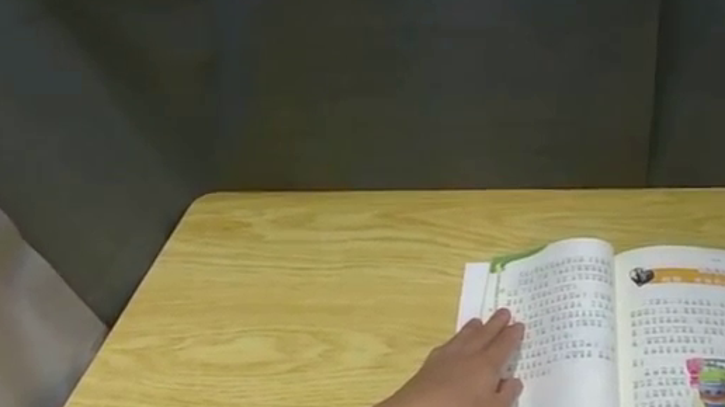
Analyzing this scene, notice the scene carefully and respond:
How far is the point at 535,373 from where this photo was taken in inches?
20.41

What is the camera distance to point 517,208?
0.697 meters

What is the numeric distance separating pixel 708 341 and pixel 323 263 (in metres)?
0.387

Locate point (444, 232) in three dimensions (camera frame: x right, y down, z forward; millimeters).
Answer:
(85, 33, 704)

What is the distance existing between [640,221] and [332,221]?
0.324 meters

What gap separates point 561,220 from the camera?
0.664 meters

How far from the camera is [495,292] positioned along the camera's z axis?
61.4 centimetres

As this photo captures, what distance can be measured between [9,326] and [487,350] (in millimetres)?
385

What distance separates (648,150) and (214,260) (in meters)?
0.463

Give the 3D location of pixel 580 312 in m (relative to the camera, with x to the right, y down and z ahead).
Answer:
(0.177, 0.099, 0.536)

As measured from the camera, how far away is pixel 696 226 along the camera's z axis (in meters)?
0.603

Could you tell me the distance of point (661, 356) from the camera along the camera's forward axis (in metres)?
0.490

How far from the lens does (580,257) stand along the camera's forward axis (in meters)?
0.580

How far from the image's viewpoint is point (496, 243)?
66.3 centimetres

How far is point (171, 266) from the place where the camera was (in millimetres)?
775

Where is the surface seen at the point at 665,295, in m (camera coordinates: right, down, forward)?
(0.250, 0.084, 0.533)
